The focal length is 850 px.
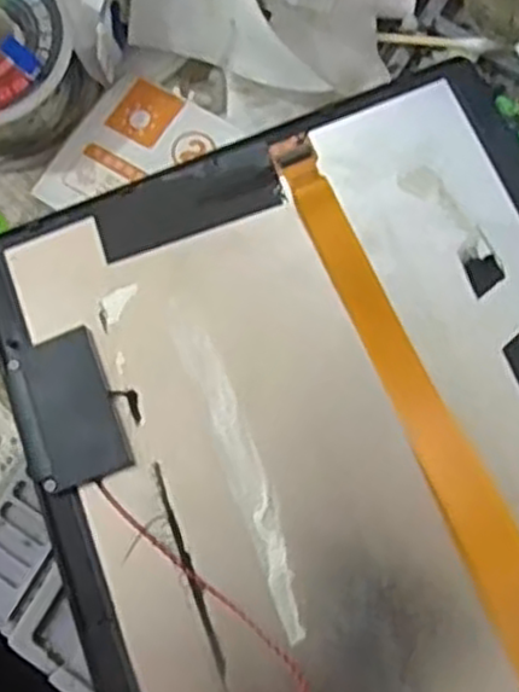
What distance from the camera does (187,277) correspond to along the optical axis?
0.238 meters

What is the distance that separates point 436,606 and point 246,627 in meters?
0.047

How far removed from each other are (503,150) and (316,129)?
0.180 feet

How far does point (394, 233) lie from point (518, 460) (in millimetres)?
70

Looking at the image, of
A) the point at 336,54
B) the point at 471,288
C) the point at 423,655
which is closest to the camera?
the point at 423,655

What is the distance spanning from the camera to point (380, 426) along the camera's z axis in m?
0.221

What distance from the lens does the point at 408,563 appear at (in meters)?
0.213

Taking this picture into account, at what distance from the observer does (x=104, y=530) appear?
0.222m

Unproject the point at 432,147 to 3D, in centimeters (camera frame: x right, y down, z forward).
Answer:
(5.0, -5.8, 24.1)

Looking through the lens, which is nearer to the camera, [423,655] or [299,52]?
[423,655]

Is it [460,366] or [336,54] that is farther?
[336,54]

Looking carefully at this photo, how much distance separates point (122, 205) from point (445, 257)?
0.308 feet

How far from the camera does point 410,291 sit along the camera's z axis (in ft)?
0.754

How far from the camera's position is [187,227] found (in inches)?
9.52

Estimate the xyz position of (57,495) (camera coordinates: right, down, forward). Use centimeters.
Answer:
(-5.2, 3.8, 22.5)

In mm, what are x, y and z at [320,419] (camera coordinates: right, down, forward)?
(16, 19, 223)

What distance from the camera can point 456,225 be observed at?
9.22 inches

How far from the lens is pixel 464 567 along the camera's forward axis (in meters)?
0.211

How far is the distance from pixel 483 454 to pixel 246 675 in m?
0.079

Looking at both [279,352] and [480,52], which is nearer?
[279,352]

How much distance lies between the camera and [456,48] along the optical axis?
25.3cm

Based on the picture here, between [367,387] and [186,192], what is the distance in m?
0.077

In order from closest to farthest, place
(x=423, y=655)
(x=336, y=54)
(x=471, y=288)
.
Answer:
(x=423, y=655) < (x=471, y=288) < (x=336, y=54)
